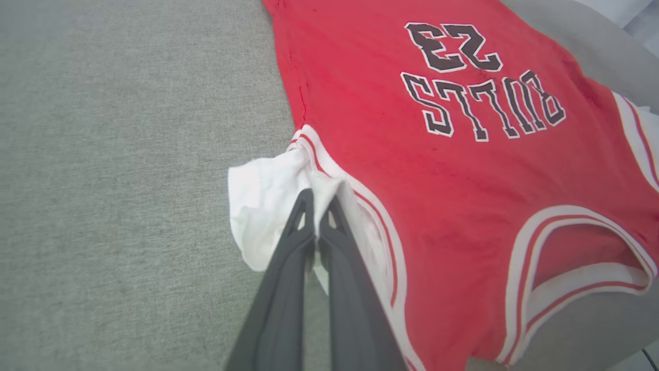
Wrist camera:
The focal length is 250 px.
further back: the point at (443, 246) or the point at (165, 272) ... the point at (443, 246)
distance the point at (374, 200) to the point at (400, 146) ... 2.0 inches
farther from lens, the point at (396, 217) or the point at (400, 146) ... the point at (400, 146)
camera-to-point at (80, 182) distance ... 5.8 inches
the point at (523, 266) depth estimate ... 6.2 inches
